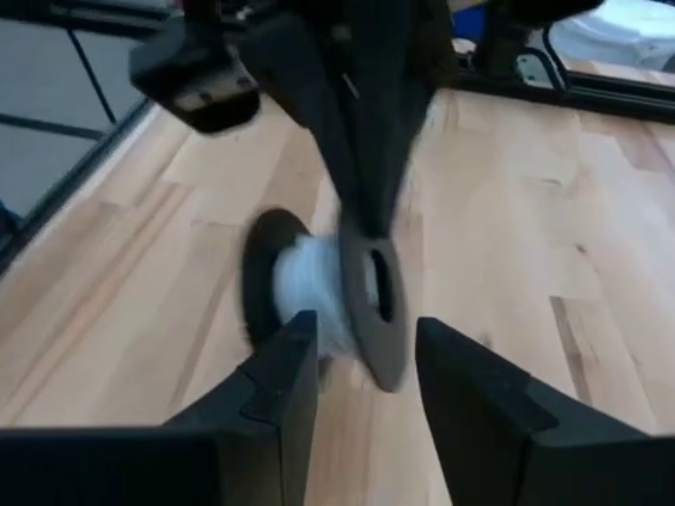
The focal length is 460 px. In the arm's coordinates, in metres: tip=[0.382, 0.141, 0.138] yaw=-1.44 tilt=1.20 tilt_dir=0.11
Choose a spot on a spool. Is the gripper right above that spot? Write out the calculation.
Spool: pixel (322, 297)
Going straight down, the gripper lands: below the picture
Gap right in the picture ≈ -0.011 m
Gap up in the picture ≈ 0.026 m
Picture right, in the arm's axes = (cos(yaw), sin(yaw)) = (cos(-1.44), sin(-1.44)) = (0.130, -0.991)
Picture up, in the arm's axes = (-sin(yaw), cos(yaw)) = (0.991, 0.130)
Move = gap right · picture right + gap up · picture up = -0.011 · (0.130, -0.991) + 0.026 · (0.991, 0.130) = (0.024, 0.014) m
Goal = tip + move = (0.382, 0.141) + (0.024, 0.014) = (0.406, 0.155) m
Length of the move = √(0.024² + 0.014²) = 0.028 m
Lined up (within 0.02 m)? 0.028 ≥ 0.02, so no
